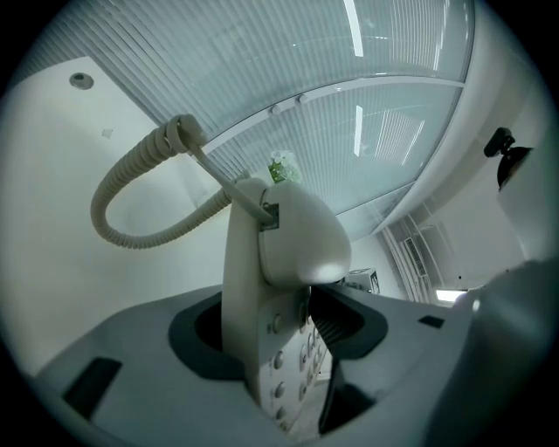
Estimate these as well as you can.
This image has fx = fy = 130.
d_depth(the point at column 195, row 264, the point at column 253, row 212) (inches)	8.3
range to the telephone at column 278, row 263 (inches)	2.1
the point at column 377, row 172 depth (from camera) (inches)	32.1
measured depth of the point at column 387, row 281 (inches)	105.3
sensor-to-point at column 360, row 168 distance (inches)	28.9
the point at column 255, row 269 camera range (inches)	2.1
estimated depth of the point at column 376, row 278 (inches)	8.8
real distance the telephone at column 278, row 263 to the point at column 387, row 281 (inches)	161.2
